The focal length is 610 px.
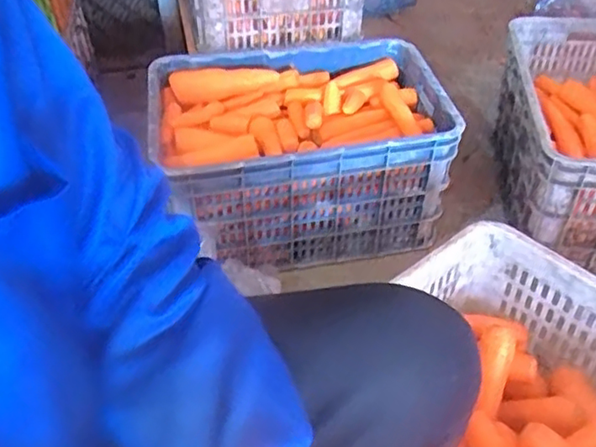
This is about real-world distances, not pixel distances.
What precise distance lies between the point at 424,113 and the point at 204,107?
423 millimetres

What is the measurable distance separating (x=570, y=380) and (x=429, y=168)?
0.43 m

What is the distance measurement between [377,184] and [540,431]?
1.671ft

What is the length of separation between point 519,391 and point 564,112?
664mm

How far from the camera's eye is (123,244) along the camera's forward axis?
0.37 metres

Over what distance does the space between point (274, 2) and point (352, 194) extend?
42.0 centimetres

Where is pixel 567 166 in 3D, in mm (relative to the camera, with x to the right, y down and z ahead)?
(431, -91, 979)

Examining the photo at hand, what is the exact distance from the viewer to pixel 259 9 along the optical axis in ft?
3.92

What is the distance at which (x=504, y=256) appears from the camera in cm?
84.6

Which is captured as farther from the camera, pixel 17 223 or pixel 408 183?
pixel 408 183

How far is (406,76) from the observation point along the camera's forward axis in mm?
1249

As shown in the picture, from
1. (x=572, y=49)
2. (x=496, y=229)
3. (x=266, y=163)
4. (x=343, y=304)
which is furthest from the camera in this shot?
(x=572, y=49)

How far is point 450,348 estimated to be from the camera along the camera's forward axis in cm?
43.8

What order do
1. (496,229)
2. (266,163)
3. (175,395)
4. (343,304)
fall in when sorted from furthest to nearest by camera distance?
1. (266,163)
2. (496,229)
3. (343,304)
4. (175,395)

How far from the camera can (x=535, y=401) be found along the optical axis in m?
0.77

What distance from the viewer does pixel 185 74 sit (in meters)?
1.19

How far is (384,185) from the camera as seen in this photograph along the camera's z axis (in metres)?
1.09

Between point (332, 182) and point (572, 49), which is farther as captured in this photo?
point (572, 49)

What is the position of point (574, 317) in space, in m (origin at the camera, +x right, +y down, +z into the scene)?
(0.361, 0.122, 0.799)

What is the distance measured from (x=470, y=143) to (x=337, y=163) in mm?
621

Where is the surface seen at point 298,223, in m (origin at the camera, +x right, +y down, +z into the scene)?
(0.002, 0.001, 1.101)

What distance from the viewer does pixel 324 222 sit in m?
1.12
